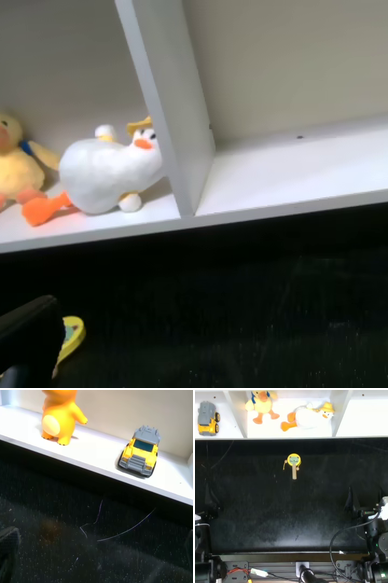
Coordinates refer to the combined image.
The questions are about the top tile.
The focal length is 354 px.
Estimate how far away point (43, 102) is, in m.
0.445
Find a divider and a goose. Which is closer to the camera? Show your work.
Divider: at (162, 98), depth ≈ 27.8 cm
Goose: at (109, 172), depth ≈ 33.5 cm
Compare the depths: 27.8 < 33.5
Answer: divider
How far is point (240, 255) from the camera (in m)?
0.398
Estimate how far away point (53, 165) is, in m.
0.462
